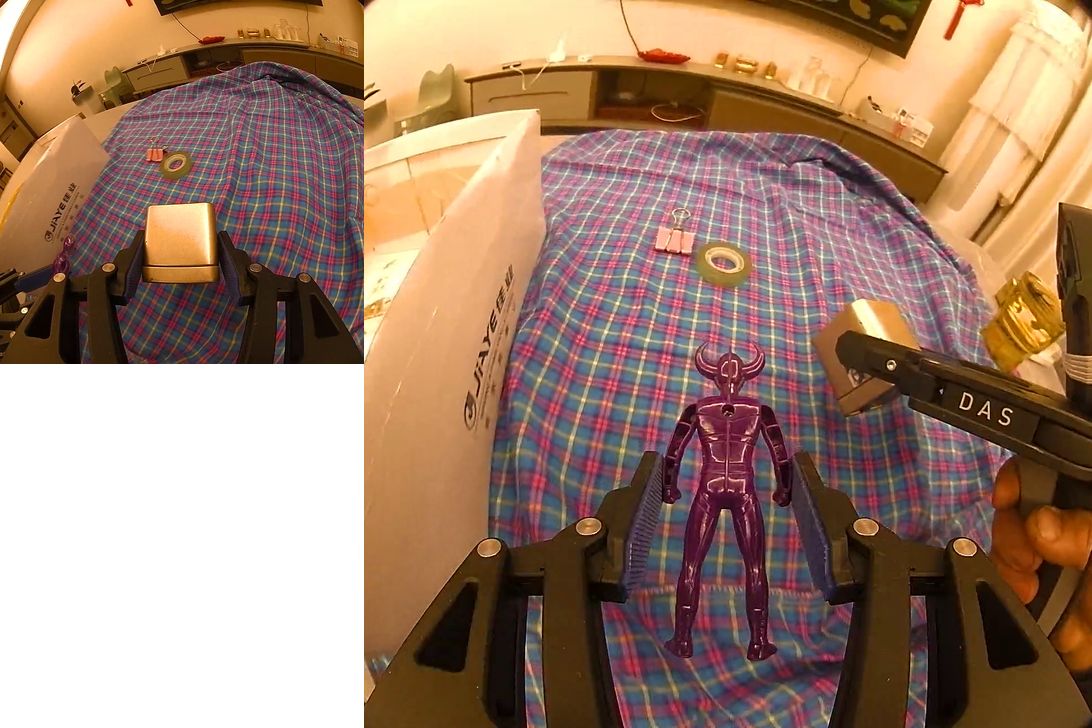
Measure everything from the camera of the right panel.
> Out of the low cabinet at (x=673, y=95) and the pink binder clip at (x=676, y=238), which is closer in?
The pink binder clip
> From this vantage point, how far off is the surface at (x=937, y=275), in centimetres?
~34.9 cm
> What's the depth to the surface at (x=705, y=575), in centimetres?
~15.5 cm
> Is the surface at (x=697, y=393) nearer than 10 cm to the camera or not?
Nope
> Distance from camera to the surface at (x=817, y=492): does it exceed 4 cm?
Yep
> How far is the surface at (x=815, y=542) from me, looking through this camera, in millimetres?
~79 mm
